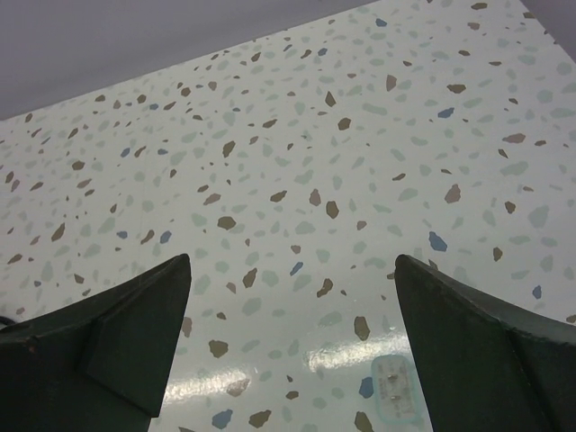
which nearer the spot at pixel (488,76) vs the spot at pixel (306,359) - the spot at pixel (306,359)
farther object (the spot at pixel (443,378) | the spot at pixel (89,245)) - the spot at pixel (89,245)
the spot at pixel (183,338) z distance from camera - 0.328m
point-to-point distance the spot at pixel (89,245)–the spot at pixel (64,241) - 0.038m
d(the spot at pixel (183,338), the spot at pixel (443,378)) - 0.279m
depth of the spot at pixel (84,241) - 0.409m
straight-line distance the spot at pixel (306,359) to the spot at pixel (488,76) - 0.362m
